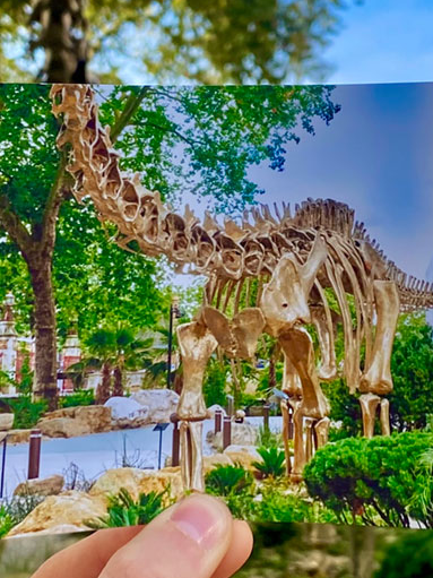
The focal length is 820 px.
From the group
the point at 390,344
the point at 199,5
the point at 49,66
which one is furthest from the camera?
the point at 199,5

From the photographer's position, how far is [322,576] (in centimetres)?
525

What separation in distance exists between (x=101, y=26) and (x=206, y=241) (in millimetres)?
6295

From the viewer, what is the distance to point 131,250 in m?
1.17

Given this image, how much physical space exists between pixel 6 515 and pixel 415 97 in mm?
771

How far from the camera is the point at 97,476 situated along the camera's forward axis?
1.09 metres

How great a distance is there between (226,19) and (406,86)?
628 centimetres

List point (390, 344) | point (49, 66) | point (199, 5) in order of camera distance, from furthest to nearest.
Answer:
point (199, 5) → point (49, 66) → point (390, 344)

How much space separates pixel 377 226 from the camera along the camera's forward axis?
3.66 ft

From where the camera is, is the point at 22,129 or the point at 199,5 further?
the point at 199,5

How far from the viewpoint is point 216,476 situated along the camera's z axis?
3.62ft

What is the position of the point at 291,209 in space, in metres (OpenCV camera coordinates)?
(0.10, -0.11, 1.14)

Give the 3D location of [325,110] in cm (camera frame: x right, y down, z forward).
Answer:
(15, -24, 113)

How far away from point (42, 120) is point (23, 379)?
1.18ft

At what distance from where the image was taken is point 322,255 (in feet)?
3.72

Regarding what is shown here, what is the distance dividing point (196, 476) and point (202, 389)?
123mm

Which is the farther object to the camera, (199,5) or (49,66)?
(199,5)

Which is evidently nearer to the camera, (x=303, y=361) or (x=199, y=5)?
(x=303, y=361)

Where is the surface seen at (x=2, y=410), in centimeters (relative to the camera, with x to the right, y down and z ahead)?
(-29, 17, 112)

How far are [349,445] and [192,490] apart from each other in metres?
0.22

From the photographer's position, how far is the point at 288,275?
3.72ft

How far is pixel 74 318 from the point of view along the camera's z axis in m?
1.16

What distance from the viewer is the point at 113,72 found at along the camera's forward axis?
279 inches
